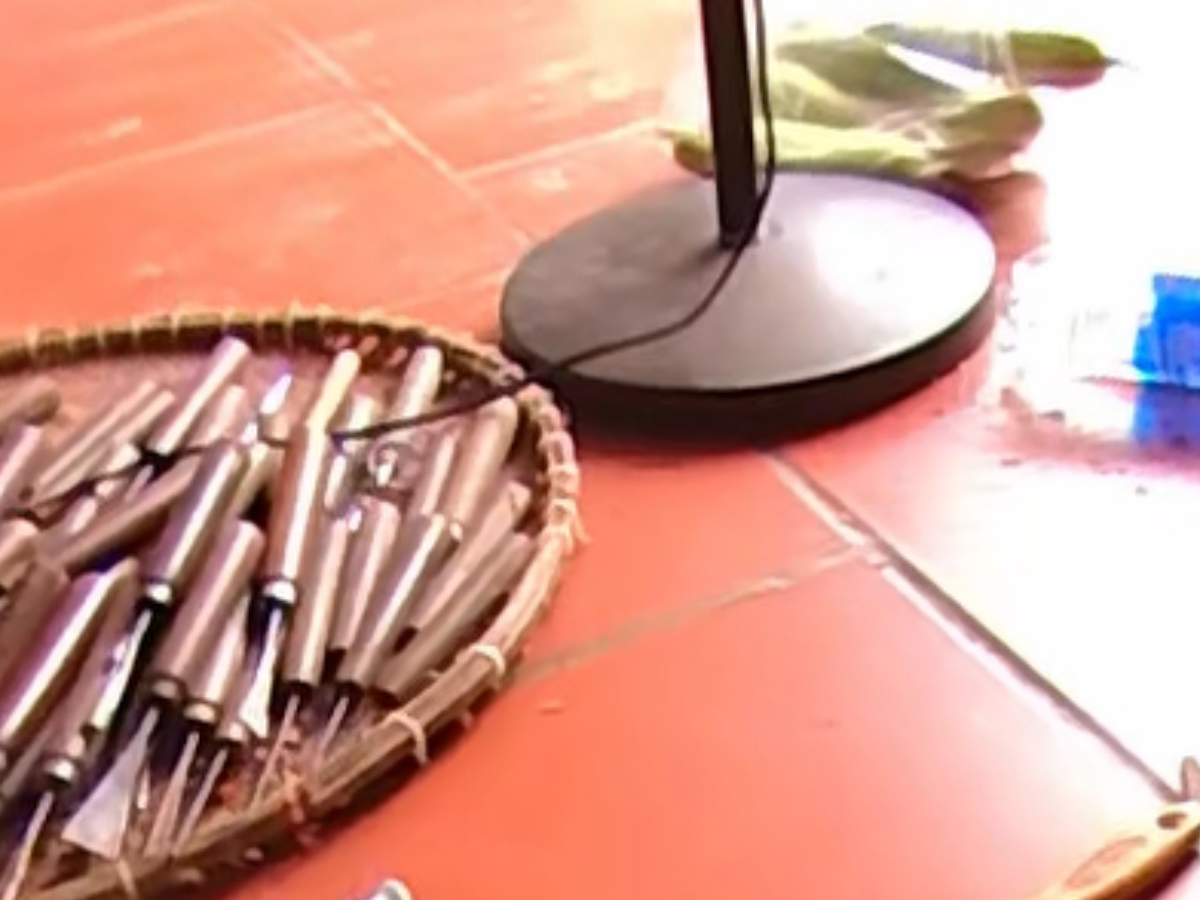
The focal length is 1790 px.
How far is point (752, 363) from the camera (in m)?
0.993
